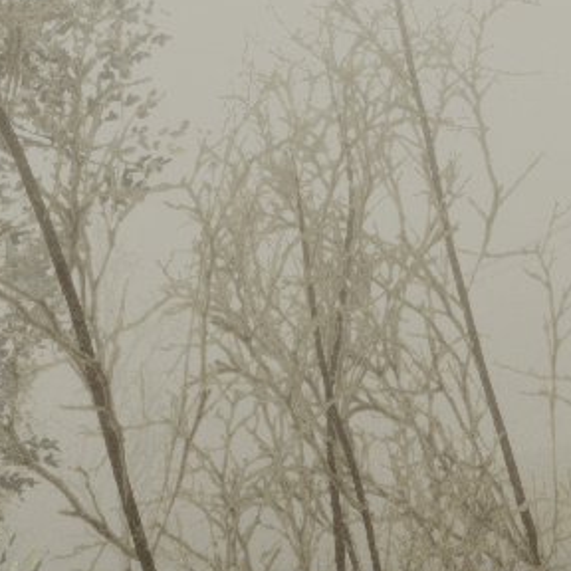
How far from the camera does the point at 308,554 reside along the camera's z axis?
20.7ft

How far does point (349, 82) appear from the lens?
5.75 m

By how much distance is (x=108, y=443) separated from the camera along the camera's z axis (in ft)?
16.9

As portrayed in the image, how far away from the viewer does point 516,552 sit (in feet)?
18.8

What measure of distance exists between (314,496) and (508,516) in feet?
6.22

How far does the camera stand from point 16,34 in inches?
199

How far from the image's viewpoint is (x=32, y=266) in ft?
38.1

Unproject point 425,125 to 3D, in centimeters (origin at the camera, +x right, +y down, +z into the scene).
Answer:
(157, -179, 666)

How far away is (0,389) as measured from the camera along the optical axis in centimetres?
1168

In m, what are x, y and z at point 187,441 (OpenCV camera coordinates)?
(-0.64, 1.05, 5.24)

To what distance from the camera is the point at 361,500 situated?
584 centimetres
